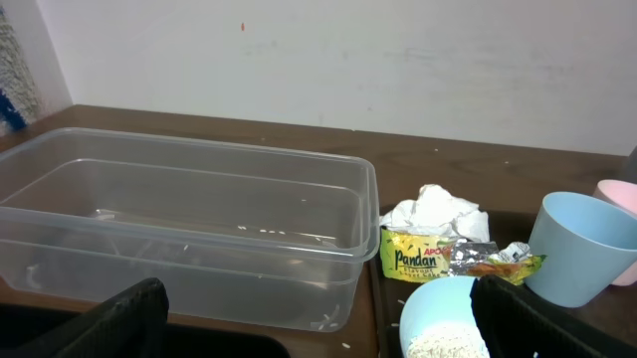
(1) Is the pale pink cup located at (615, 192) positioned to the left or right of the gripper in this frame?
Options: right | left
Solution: right
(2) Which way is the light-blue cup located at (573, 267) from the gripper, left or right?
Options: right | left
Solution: right
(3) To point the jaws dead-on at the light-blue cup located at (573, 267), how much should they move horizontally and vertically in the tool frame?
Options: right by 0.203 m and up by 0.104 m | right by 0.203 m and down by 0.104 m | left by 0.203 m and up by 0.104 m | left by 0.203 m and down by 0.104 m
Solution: right by 0.203 m and down by 0.104 m
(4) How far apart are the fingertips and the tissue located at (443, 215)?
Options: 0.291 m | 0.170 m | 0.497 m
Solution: 0.291 m
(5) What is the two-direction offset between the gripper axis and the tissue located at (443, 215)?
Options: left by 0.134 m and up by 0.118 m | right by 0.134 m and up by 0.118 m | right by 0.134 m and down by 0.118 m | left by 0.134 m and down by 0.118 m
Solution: right by 0.134 m and down by 0.118 m
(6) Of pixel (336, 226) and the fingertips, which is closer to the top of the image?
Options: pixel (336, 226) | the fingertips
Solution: pixel (336, 226)
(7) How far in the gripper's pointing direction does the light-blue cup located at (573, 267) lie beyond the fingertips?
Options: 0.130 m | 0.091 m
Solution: 0.130 m
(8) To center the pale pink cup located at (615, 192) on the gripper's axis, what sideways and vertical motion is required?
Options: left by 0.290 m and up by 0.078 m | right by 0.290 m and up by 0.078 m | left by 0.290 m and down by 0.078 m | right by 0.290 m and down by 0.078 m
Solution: right by 0.290 m and down by 0.078 m
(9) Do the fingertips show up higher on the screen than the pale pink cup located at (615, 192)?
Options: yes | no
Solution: no
